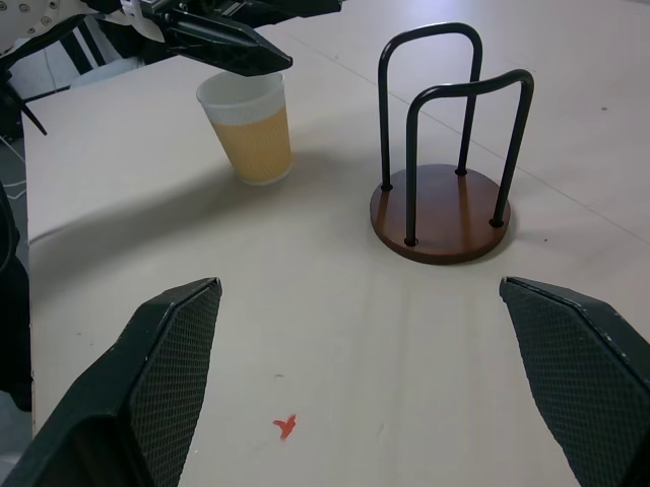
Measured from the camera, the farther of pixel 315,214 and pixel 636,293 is pixel 315,214.
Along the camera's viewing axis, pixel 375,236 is 0.30 m out.
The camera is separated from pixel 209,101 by 0.34 m.
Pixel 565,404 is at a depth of 0.08 m.
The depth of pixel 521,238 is 0.28 m.
